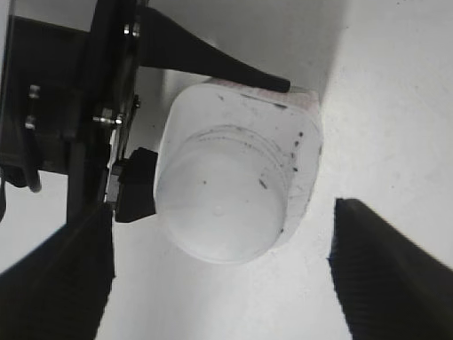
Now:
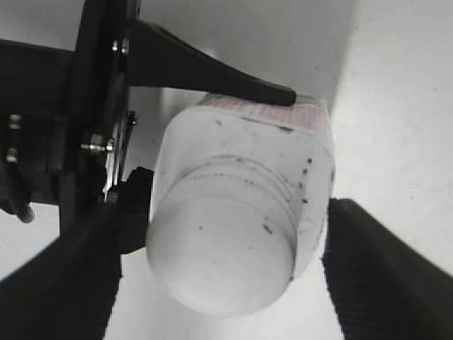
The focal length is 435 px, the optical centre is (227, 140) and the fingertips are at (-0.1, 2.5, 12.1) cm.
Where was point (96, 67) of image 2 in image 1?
[109, 46]
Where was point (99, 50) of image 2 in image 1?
[112, 31]
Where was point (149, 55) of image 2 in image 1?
[159, 39]
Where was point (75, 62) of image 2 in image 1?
[90, 41]
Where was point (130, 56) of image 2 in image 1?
[140, 39]
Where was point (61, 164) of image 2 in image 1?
[75, 132]
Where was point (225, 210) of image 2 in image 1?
[226, 167]
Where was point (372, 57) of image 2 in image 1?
[361, 54]
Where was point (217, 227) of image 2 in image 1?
[219, 182]
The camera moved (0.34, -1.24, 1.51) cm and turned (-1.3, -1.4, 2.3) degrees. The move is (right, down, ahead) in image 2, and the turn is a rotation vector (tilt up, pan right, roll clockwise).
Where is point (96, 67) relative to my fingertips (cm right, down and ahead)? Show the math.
Match in image 1: (109, 46)
Lens distortion: small
Without the rotation = (109, 46) rotated by (1.3, 1.4, -2.3) degrees = (116, 41)
Disparity in y = 41 - 67 = -26 px
Pixels from centre = 41 - 140 = -99 px
Depth = (focal length × move down - pixels from centre × move ahead) / disparity = (435 × (-1.24) - (-99) × 1.51) / (-26) = (-539.4 - (-149.49)) / (-26) = -389.91 / (-26) = 15.0 cm
Right of the camera = (x - centre x) × depth / focal length = (96 - 227) × 15.0 / 435 = -4.5 cm
Down from the camera = (y - centre y) × depth / focal length = (67 - 140) × 15.0 / 435 = -2.5 cm
Offset = (right, down, depth) - fingertips = (-4.5, -2.5, 15.0) - (-0.1, 2.5, 12.1) = (-4.4, -5.0, 2.9) cm
Is that point where the fingertips would close? no
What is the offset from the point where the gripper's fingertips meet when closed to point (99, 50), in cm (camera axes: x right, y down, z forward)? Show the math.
Match in image 1: (112, 31)
Lens distortion: small
Without the rotation = (112, 31) rotated by (1.3, 1.4, -2.3) degrees = (118, 26)
Disparity in y = 26 - 50 = -24 px
Pixels from centre = 26 - 140 = -114 px
Depth = (focal length × move down - pixels from centre × move ahead) / disparity = (435 × (-1.24) - (-114) × 1.51) / (-24) = (-539.4 - (-172.14)) / (-24) = -367.26 / (-24) = 15.3 cm
Right of the camera = (x - centre x) × depth / focal length = (99 - 227) × 15.3 / 435 = -4.5 cm
Down from the camera = (y - centre y) × depth / focal length = (50 - 140) × 15.3 / 435 = -3.2 cm
Offset = (right, down, depth) - fingertips = (-4.5, -3.2, 15.3) - (-0.1, 2.5, 12.1) = (-4.4, -5.7, 3.2) cm
Is that point where the fingertips would close? no
